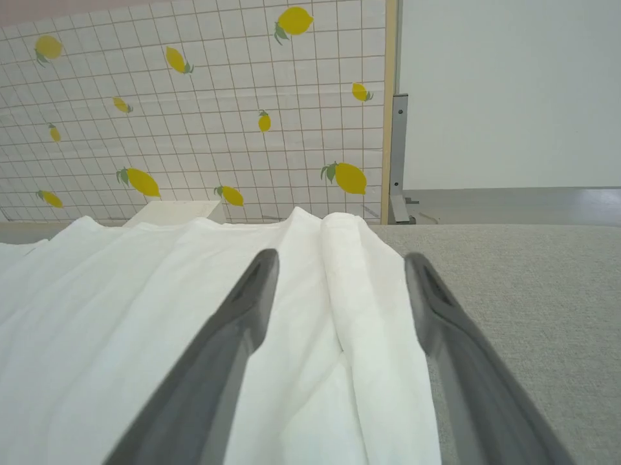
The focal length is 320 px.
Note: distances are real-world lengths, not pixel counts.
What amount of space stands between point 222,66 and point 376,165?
427 millimetres

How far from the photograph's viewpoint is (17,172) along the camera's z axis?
3.241ft

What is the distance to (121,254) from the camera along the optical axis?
342 mm

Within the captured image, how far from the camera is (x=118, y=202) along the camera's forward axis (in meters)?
0.997

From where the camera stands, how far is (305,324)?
0.228 m

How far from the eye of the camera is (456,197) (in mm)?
1006

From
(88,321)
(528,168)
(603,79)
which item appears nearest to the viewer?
(88,321)

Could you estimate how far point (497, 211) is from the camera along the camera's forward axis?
1002 mm

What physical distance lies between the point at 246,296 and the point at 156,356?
0.564ft

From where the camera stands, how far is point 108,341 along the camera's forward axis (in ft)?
0.762

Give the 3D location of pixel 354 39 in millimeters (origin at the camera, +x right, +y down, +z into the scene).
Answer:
(92, -403, 650)

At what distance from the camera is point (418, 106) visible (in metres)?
0.869

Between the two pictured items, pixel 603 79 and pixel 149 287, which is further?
pixel 603 79

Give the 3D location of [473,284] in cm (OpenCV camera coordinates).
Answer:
(13.2, 4.2, 25.1)

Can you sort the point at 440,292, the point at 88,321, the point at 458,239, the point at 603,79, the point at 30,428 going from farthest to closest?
the point at 603,79 → the point at 458,239 → the point at 88,321 → the point at 30,428 → the point at 440,292

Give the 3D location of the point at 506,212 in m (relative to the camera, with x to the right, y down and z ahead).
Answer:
(0.635, -0.066, 0.993)

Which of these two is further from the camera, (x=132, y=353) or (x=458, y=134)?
(x=458, y=134)

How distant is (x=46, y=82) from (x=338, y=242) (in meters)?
0.943

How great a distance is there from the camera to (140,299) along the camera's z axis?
270 millimetres

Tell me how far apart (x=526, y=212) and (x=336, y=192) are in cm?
64.2

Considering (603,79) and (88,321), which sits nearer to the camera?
(88,321)

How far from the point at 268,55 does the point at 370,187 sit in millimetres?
392

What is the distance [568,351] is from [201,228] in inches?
13.93
